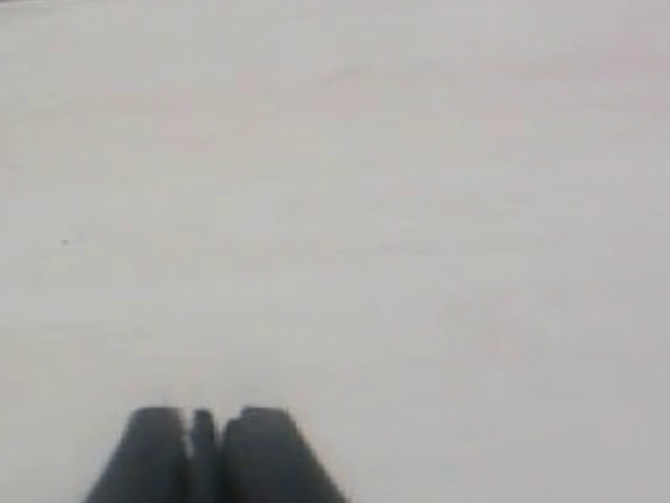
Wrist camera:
- What distance separates the spot at pixel x=483, y=241 from the camera?
(A) 0.262 metres
(B) 0.470 metres
- (B) 0.470 metres
- What distance is the spot at pixel x=516, y=457 from the camera at?
(A) 0.761 metres
(B) 0.378 metres
(C) 0.187 metres
- (B) 0.378 metres
- Say whether the spot at pixel x=3, y=346 is located less than 0.6 metres from the camera that shot this.
(A) No
(B) Yes
- (B) Yes
- The spot at pixel x=264, y=81: less than 0.42 metres from camera?
(A) No
(B) Yes
- (A) No
